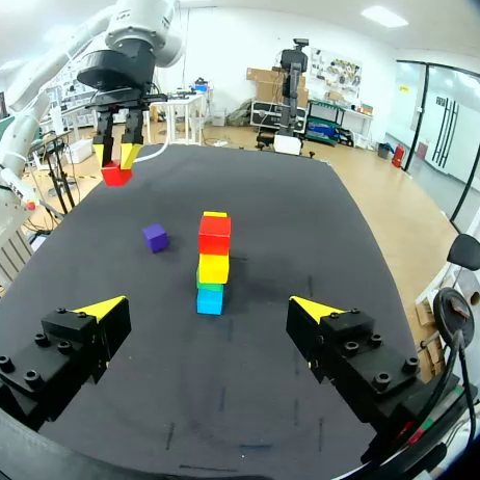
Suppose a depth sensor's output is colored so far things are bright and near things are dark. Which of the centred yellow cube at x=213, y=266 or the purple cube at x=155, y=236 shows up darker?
the centred yellow cube
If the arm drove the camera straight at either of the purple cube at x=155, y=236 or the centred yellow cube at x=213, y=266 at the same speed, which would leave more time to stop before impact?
the purple cube
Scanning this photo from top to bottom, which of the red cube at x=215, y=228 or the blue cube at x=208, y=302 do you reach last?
the blue cube
